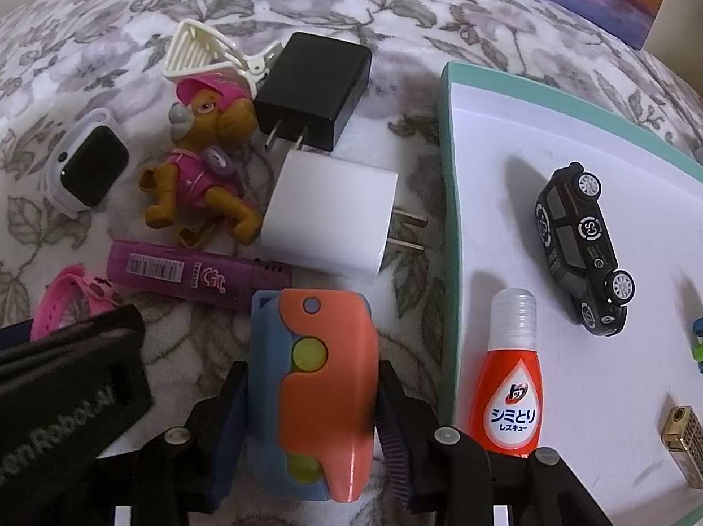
[INFO] width (the blue-and-orange toy near (315, 344)): 39 millimeters.
